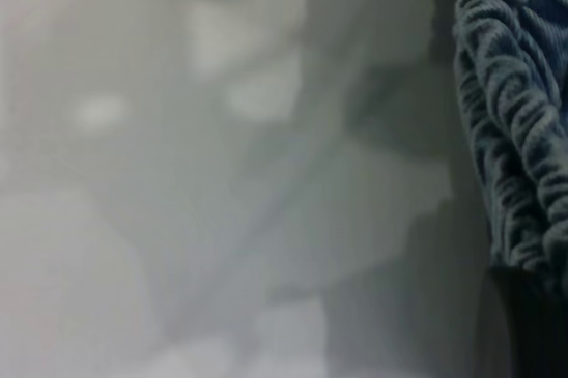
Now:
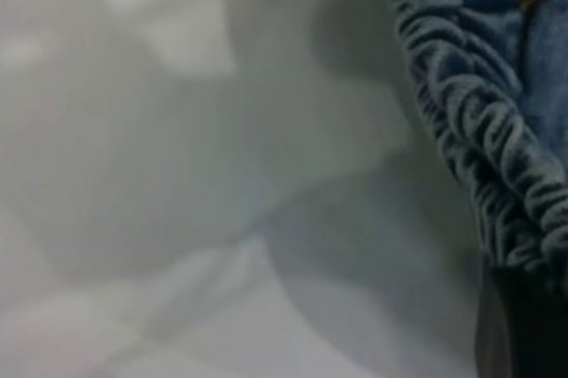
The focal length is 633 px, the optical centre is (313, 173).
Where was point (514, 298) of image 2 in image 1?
on the gripper
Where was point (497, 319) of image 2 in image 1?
on the gripper
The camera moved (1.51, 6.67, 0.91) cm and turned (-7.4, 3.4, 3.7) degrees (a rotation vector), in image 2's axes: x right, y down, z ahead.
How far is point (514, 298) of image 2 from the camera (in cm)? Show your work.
Match in image 1: it moves with the camera, so can't triangulate
Depth: about 11.3 cm
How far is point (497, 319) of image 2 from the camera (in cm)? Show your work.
Match in image 1: it moves with the camera, so can't triangulate
Depth: about 11.3 cm
